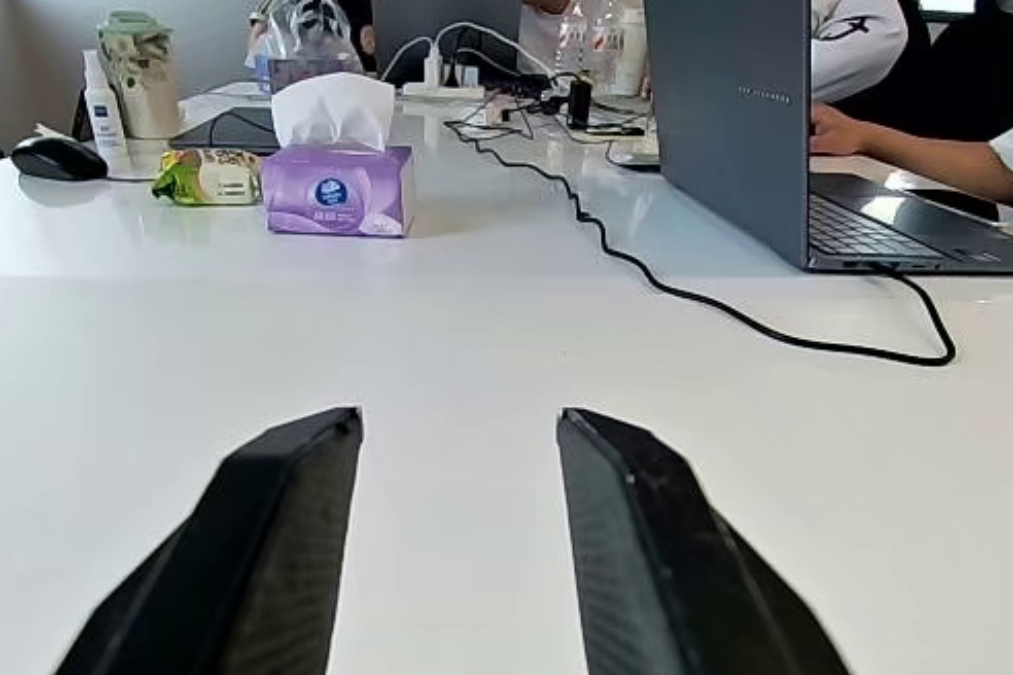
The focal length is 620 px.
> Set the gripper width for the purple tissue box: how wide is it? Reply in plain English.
The purple tissue box is roughly 7.1 centimeters across.
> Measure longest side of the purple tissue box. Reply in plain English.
The longest side of the purple tissue box is approximately 13.2 centimeters.
